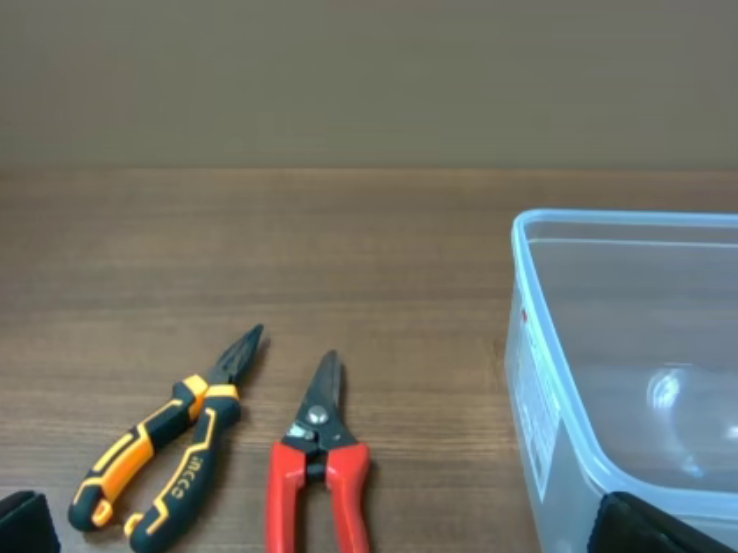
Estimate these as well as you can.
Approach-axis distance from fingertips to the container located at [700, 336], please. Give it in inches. 8.8 inches
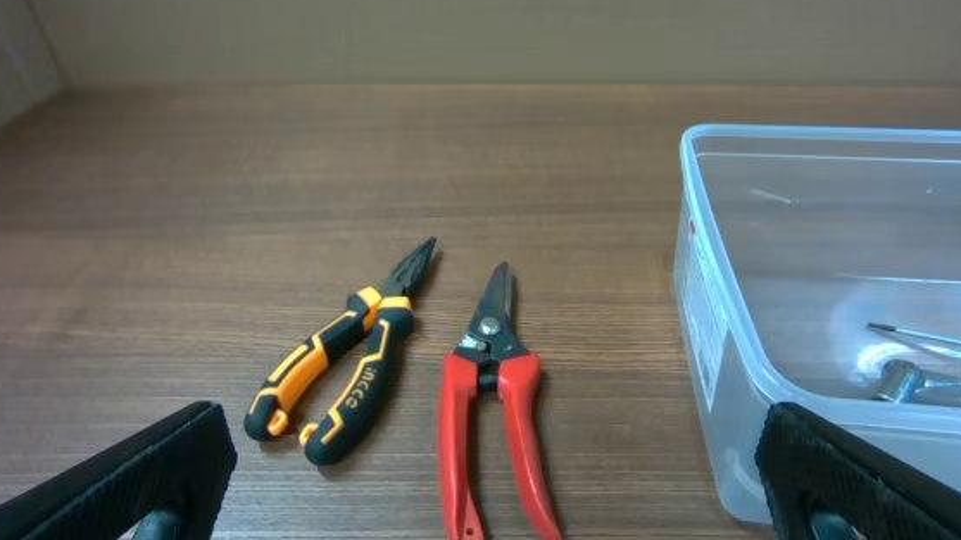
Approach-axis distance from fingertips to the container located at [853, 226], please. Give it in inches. 8.7 inches
